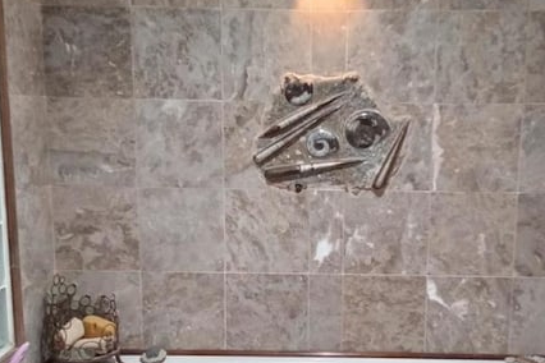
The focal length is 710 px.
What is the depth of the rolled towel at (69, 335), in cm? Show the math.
Edges: (56, 346), (83, 322)
Real size ~ 13.2 cm
Apparent size = sqrt((83 - 56)**2 + (346 - 322)**2) = 36 px
Distance = focal length * real size / apparent size = 710 * 13.2 / 36 = 260.3 cm
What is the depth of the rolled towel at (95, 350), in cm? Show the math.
Edges: (69, 351), (115, 348)
Real size ~ 17.2 cm
Apparent size = sqrt((115 - 69)**2 + (351 - 348)**2) = 46 px
Distance = focal length * real size / apparent size = 710 * 17.2 / 46 = 265.5 cm
